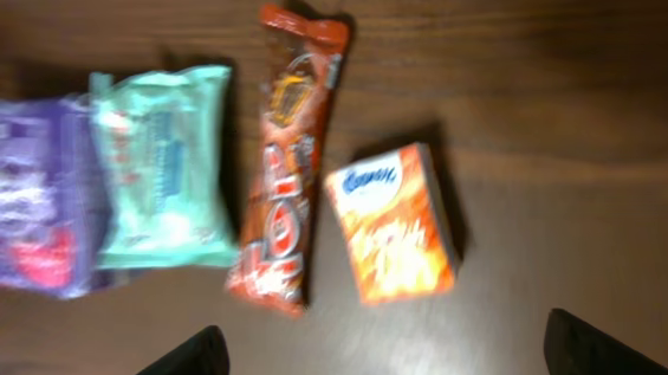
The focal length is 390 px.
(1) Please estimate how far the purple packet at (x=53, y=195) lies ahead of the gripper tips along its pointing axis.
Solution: About 132mm.
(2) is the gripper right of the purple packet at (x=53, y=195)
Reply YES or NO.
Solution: YES.
